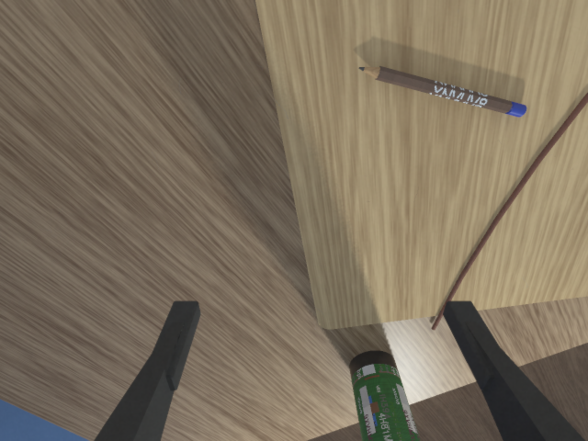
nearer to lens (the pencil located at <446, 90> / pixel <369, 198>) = pencil located at <446, 90>
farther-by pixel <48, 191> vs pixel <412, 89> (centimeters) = 3
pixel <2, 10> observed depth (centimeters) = 17
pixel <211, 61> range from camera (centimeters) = 19
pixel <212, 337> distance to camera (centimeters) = 31
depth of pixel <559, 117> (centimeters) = 20
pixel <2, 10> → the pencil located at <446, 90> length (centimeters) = 25
